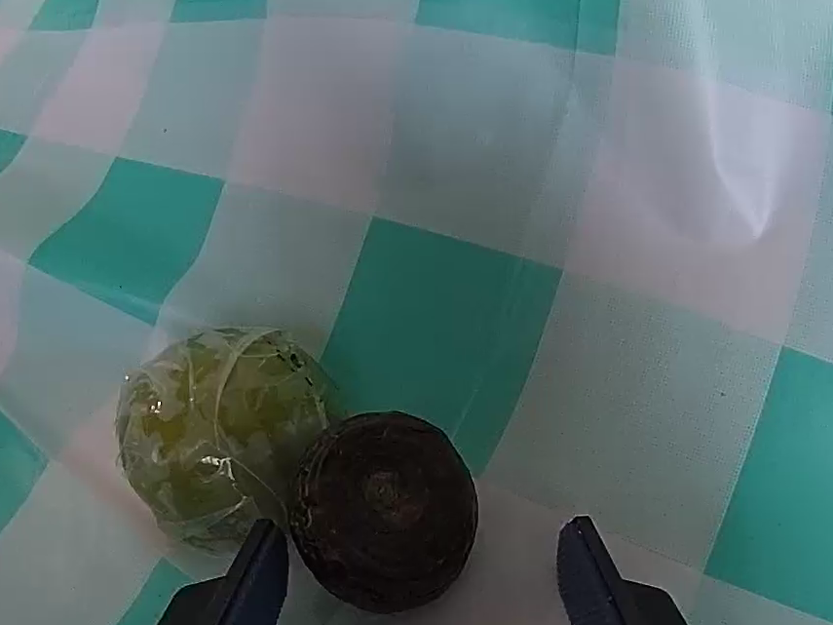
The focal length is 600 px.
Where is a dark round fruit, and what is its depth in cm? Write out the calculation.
Location: (383, 502)
Edges: (340, 424), (428, 601)
Size in the image = sqrt((428 - 340)^2 + (601 - 424)^2) = 198 px
True size: about 3.9 cm
Distance from the camera = focal length * true size / size in the image = 600 * 3.9 / 198 = 11.8 cm
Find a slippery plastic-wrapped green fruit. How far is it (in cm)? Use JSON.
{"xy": [215, 422], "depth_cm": 12.3}
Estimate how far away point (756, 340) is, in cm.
12.5
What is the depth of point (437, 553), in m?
0.112
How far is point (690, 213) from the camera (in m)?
0.128
